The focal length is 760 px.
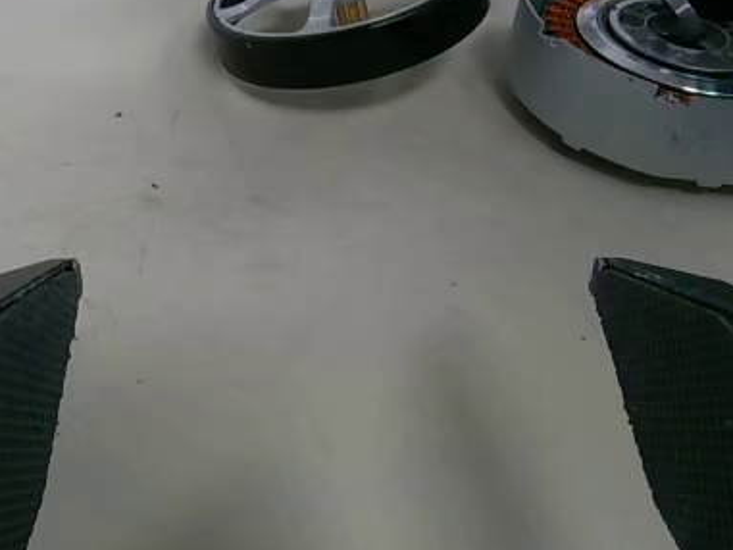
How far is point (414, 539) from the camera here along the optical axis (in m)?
0.122

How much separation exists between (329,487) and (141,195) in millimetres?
82

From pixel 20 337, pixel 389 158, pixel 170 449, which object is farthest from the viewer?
pixel 389 158

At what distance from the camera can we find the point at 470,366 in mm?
146

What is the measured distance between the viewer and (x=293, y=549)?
118 mm

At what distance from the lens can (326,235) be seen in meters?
0.167

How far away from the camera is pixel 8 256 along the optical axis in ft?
0.493

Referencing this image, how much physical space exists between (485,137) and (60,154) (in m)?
0.108

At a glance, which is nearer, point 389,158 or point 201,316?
point 201,316

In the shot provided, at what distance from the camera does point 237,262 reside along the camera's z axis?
0.519ft

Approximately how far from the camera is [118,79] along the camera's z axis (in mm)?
199

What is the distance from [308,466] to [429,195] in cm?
7.8

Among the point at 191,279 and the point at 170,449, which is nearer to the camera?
the point at 170,449

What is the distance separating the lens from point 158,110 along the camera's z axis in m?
0.192

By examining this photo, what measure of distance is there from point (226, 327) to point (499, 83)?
118 millimetres

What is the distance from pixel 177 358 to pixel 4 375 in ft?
0.218

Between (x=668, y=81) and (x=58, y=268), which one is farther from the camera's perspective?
(x=668, y=81)

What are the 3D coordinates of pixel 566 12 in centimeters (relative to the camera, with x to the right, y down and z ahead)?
(5.3, -7.1, 20.7)

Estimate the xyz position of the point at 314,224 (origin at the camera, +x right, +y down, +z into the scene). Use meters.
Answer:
(-0.012, -0.011, 0.169)

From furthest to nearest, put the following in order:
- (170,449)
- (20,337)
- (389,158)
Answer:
(389,158), (170,449), (20,337)

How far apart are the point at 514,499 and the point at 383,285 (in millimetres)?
50

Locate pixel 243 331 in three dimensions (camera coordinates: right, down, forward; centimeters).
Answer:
(-2.4, 1.1, 14.5)

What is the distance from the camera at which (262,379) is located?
0.138 metres
